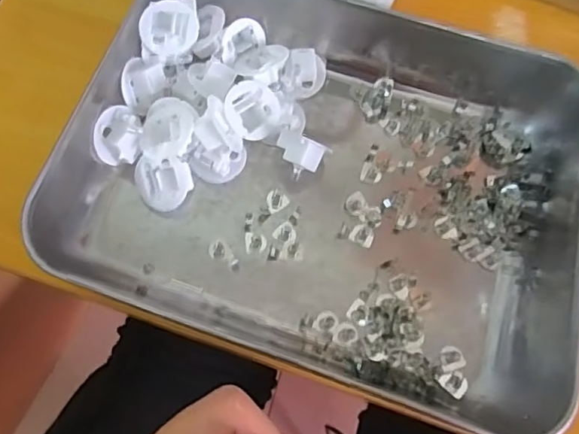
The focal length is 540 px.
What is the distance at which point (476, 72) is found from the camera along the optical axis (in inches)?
13.14

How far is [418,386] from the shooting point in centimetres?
27.9

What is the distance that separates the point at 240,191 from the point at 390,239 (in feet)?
0.28

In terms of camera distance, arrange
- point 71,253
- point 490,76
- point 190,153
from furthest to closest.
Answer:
point 490,76
point 190,153
point 71,253

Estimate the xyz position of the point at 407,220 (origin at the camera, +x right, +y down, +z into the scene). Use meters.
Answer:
(0.063, 0.001, 0.309)

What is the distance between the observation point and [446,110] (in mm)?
340

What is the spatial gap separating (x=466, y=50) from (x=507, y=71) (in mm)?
26

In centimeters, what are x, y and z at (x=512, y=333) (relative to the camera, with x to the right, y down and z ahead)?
(10.5, 5.5, 28.1)

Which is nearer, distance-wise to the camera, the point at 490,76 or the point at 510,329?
the point at 510,329

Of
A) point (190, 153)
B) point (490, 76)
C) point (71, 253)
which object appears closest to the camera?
point (71, 253)

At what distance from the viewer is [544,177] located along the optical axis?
1.017 ft

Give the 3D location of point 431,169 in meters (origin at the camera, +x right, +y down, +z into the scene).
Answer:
(0.078, -0.028, 0.318)

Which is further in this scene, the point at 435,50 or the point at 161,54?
the point at 435,50

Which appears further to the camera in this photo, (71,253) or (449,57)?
(449,57)

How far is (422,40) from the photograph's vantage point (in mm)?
332

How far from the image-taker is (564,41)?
39.0 centimetres

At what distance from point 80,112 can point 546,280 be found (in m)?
0.24

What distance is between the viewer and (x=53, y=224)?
0.26 meters

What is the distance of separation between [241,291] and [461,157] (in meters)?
0.15

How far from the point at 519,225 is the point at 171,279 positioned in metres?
0.19

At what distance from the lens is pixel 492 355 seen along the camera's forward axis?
0.935ft

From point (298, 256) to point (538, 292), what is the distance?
0.12m

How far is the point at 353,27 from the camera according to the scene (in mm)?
330
